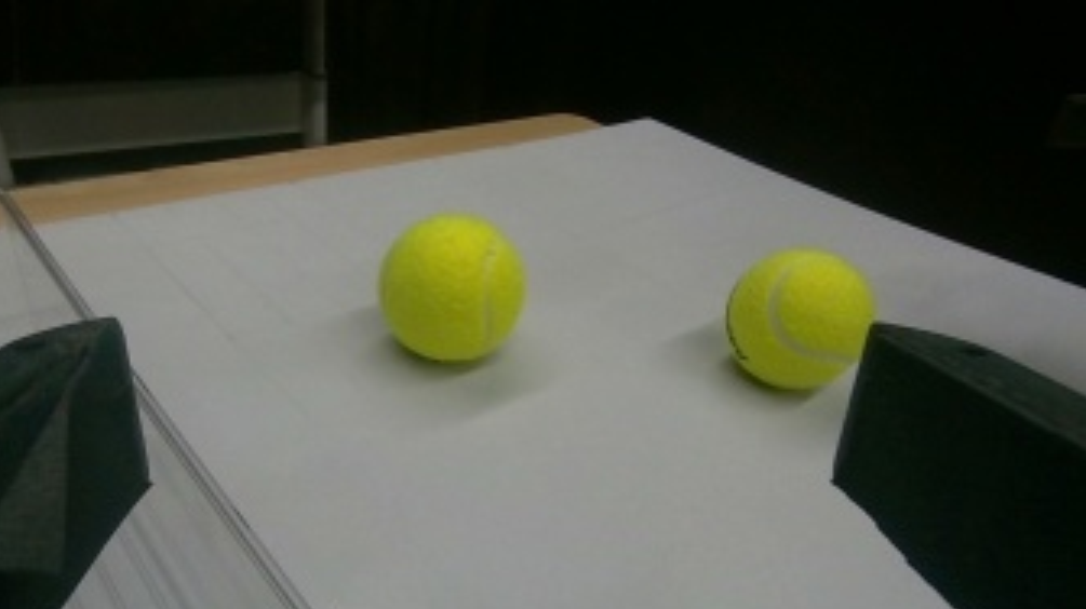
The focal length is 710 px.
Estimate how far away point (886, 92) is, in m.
0.93
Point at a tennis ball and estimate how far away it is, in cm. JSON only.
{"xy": [802, 309], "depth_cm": 31.2}
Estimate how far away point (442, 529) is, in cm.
25.1
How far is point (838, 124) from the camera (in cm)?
100.0
